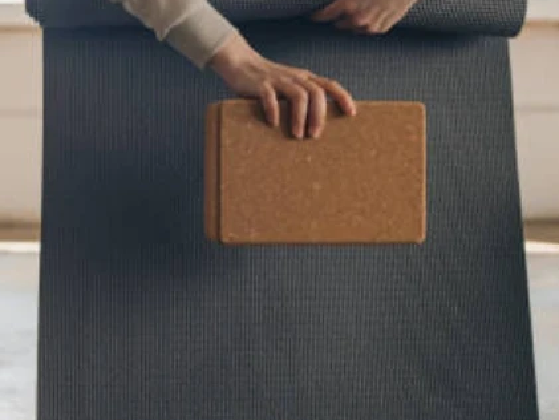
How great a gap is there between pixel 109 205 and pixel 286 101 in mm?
333

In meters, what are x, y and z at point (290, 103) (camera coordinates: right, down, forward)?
(0.01, -0.12, 1.54)

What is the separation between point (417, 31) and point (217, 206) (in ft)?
1.35

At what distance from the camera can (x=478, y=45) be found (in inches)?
71.2

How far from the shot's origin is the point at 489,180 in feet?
5.96

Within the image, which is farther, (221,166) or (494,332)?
(494,332)

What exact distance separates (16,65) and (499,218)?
13.2 feet

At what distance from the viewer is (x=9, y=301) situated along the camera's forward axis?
161 inches

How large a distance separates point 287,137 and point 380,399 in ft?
1.40

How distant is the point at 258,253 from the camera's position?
179 cm

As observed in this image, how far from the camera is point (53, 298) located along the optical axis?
176 centimetres

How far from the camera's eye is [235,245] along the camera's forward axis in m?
1.70

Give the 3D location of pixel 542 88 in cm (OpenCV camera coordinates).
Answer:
(104, -48, 569)

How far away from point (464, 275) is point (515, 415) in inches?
7.3

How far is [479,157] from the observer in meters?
1.82

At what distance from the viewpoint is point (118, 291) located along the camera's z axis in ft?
5.79

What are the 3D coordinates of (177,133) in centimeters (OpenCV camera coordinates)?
(-13, -10, 177)

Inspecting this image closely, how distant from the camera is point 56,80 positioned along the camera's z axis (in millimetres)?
1747

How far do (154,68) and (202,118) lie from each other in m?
0.09
